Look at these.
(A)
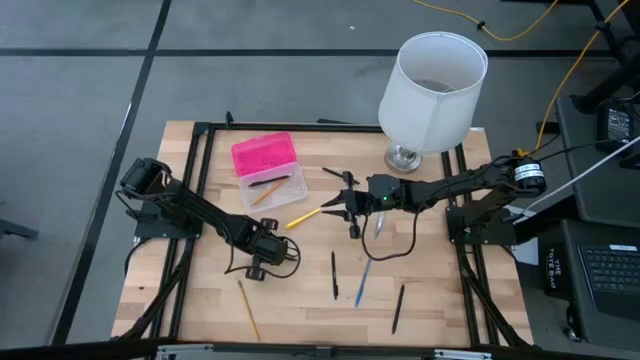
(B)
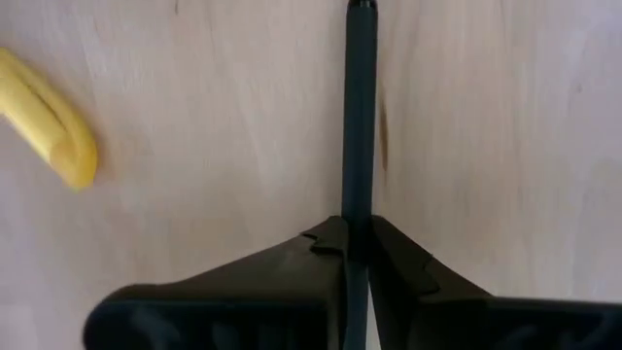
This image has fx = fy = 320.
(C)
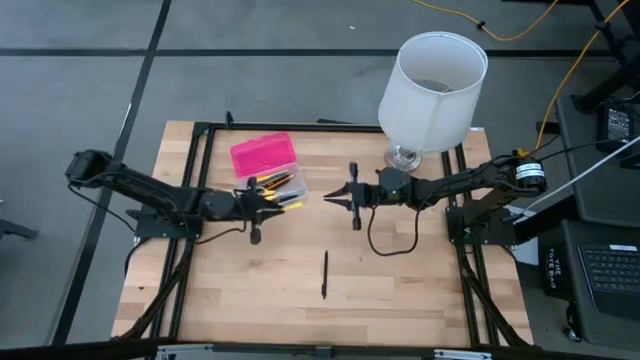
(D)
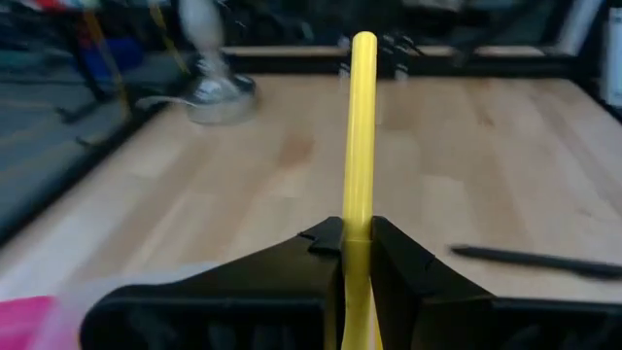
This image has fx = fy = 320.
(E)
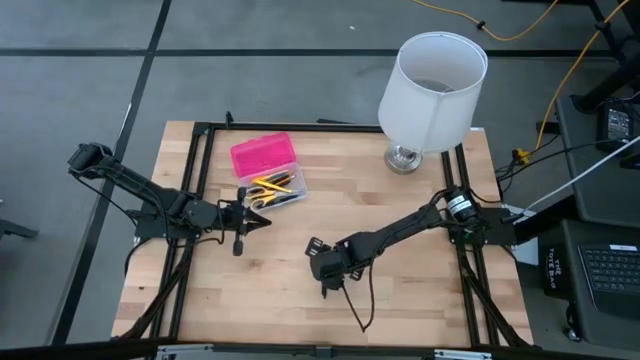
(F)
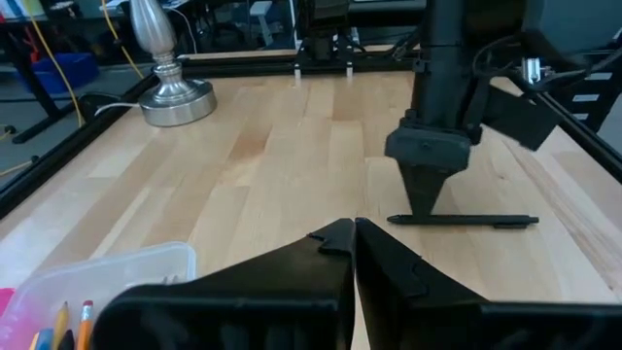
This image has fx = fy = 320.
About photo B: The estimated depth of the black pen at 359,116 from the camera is 94 millimeters.
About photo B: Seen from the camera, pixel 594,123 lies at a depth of 97 millimeters.
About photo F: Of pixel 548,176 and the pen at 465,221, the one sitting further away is pixel 548,176.
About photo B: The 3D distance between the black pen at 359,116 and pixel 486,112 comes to 41 millimeters.
